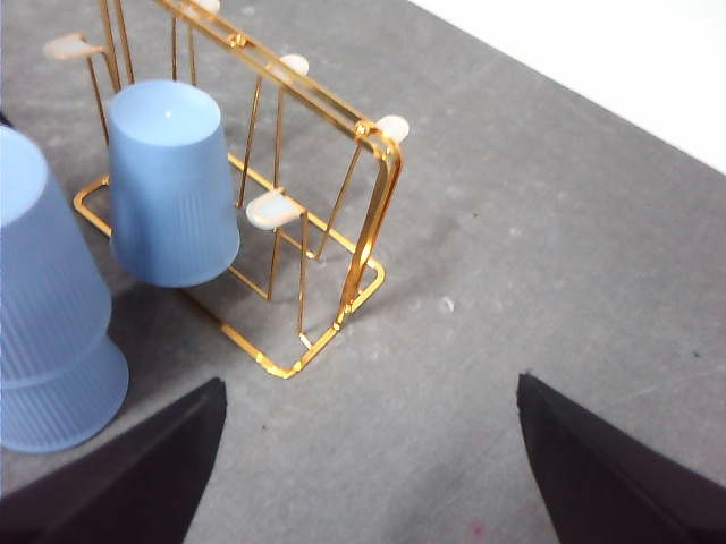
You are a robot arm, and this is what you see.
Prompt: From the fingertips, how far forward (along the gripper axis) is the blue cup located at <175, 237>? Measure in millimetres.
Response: 187 mm

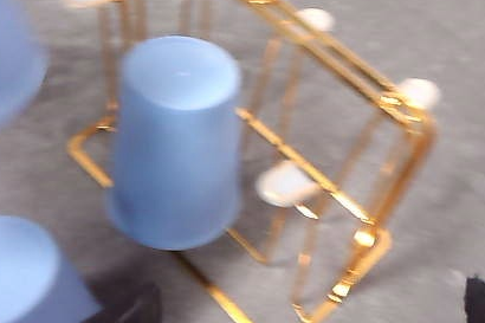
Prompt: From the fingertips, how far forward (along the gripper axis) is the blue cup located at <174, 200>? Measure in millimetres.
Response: 166 mm

